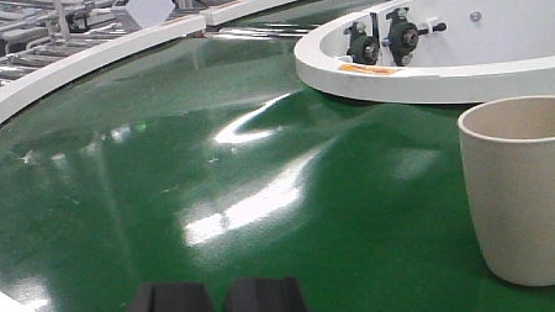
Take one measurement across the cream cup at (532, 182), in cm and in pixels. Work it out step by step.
Actual size ≈ 11.8 cm
Opposite edges: (532, 96), (532, 286)
Size in pixels = 286 - 96 = 190 px
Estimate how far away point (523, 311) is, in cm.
35.6
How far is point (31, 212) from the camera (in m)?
0.634
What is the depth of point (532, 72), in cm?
62.5
